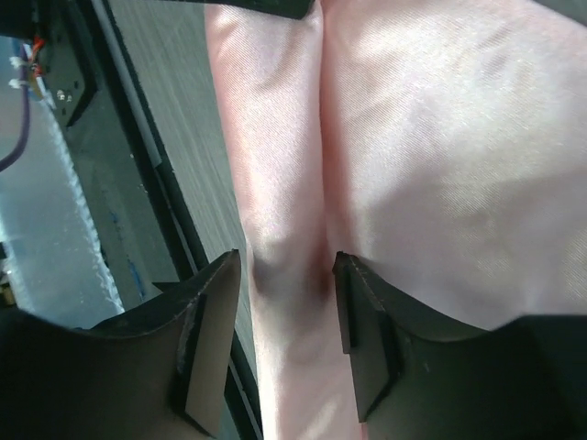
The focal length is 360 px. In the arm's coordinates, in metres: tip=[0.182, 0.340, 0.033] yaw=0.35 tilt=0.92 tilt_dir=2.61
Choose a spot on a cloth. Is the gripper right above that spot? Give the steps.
Cloth: pixel (406, 135)
Going straight down, the gripper lands at: (288, 262)
Gap right in the image: about 0.040 m
Gap up in the image: about 0.051 m
Image right, in the arm's axes = (cos(yaw), sin(yaw)) = (cos(0.35), sin(0.35)) = (0.939, 0.343)
Image up, in the arm's axes = (-sin(yaw), cos(yaw)) = (-0.343, 0.939)
Move = gap right * image right + gap up * image up = 0.040 * (0.939, 0.343) + 0.051 * (-0.343, 0.939) = (0.020, 0.062) m
Goal = tip + move = (0.182, 0.340) + (0.020, 0.062) = (0.202, 0.402) m
Length of the move = sqrt(0.020^2 + 0.062^2) = 0.065 m
Lined up (within 0.02 m)? 0.065 >= 0.02, so no
